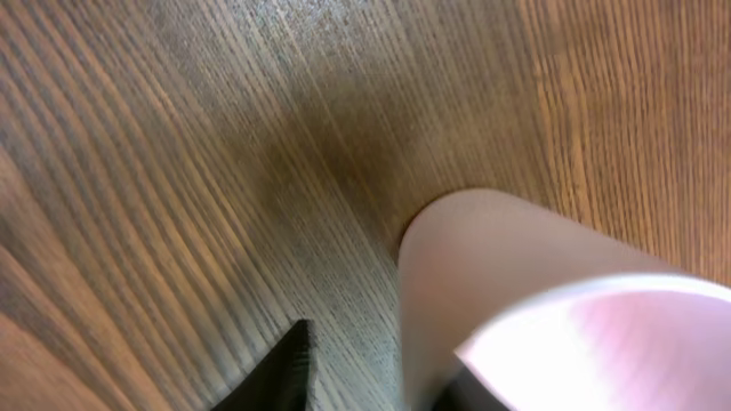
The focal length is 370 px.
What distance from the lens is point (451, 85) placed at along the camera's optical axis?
13.2cm

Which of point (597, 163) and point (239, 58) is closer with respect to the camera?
point (239, 58)

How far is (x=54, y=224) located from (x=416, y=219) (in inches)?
5.17

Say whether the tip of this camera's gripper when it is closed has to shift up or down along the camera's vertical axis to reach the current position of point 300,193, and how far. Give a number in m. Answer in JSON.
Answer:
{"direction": "up", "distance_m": 0.038}

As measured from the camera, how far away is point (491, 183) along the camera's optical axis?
14.7cm

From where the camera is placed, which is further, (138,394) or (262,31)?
(138,394)

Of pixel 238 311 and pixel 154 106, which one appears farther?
pixel 238 311

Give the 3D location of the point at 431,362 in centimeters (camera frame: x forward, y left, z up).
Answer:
(7.5, -1.3, -3.2)

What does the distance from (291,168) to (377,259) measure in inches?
2.00

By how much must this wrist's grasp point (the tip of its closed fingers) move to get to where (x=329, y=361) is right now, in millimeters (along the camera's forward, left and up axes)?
(72, 16, -36)

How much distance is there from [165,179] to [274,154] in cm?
3.9

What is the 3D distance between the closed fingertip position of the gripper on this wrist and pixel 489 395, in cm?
4.2

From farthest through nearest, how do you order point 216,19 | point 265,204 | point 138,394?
point 138,394, point 265,204, point 216,19

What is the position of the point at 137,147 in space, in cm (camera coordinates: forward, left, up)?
(12.5, 7.8, 2.0)

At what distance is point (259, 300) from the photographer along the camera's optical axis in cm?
15.2

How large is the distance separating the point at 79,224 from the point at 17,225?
0.020m

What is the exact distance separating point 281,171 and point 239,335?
0.243 feet

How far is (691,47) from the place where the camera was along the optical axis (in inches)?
5.48

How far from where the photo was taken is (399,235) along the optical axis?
0.149 metres

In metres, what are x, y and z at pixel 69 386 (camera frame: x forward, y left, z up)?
(0.153, 0.124, -0.075)

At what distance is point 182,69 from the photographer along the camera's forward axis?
0.390 ft

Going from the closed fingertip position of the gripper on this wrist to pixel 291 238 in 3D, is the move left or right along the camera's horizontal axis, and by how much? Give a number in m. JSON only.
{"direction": "left", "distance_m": 0.028}

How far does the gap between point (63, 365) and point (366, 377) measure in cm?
12.7

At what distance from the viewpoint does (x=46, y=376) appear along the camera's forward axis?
0.150m

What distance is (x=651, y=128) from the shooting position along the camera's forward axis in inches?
5.82

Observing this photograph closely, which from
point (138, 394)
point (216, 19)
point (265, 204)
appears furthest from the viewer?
point (138, 394)

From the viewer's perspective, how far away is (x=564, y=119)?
142 mm
